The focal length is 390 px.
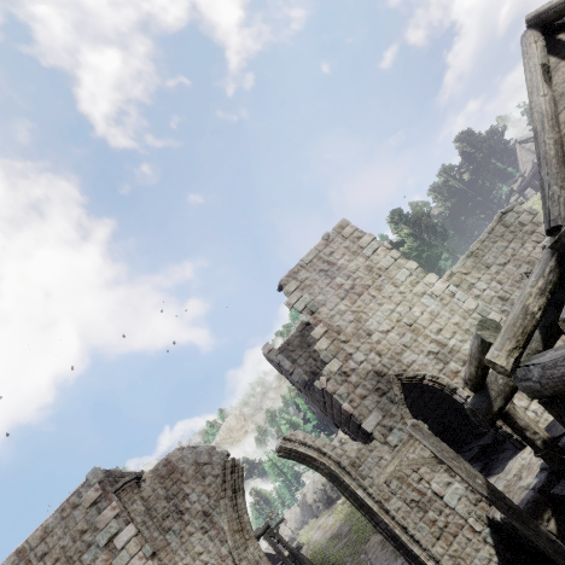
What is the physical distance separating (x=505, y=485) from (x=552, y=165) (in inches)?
353

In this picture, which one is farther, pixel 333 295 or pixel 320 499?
pixel 320 499

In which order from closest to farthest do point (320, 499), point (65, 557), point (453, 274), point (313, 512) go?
point (65, 557)
point (453, 274)
point (320, 499)
point (313, 512)

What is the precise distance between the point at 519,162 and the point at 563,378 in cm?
5270

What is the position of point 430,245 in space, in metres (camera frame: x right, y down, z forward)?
(19.21, -4.77, 50.84)

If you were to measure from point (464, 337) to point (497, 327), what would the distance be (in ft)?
25.6

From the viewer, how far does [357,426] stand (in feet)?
43.1

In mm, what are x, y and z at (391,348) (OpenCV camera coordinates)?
(3822, 2312, 13645)

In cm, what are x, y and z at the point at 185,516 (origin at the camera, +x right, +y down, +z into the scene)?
(-305, 733, 1201)

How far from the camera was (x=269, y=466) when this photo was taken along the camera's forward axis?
253 ft

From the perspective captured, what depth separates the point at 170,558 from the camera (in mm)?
11373

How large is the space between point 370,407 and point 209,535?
250 inches

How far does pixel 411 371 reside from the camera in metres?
13.2

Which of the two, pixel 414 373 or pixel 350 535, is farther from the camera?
pixel 350 535

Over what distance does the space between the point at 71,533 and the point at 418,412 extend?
46.4 feet

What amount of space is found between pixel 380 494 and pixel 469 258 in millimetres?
9784

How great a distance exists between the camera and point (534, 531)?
6.89 m

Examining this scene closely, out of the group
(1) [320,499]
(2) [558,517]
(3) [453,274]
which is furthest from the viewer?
(1) [320,499]

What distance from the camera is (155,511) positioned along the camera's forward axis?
1218cm

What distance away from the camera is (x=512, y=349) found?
5.99 meters

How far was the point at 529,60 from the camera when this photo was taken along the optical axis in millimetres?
8508

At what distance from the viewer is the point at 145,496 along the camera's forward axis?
40.7 feet

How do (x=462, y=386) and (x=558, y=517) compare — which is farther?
(x=462, y=386)
